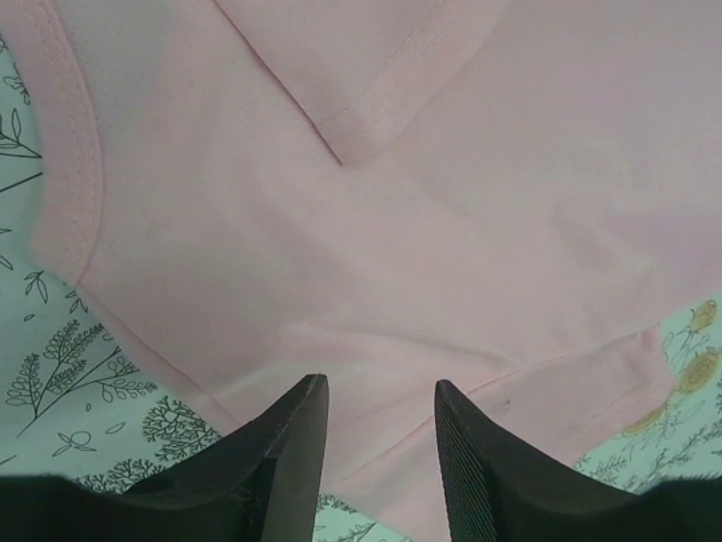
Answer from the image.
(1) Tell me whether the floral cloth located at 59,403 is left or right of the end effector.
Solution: Left
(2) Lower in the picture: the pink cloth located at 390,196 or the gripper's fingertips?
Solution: The gripper's fingertips
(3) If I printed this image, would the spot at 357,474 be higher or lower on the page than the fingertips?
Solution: Lower
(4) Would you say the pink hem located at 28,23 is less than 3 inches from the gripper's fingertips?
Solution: No
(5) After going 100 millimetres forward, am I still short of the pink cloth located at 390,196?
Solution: No
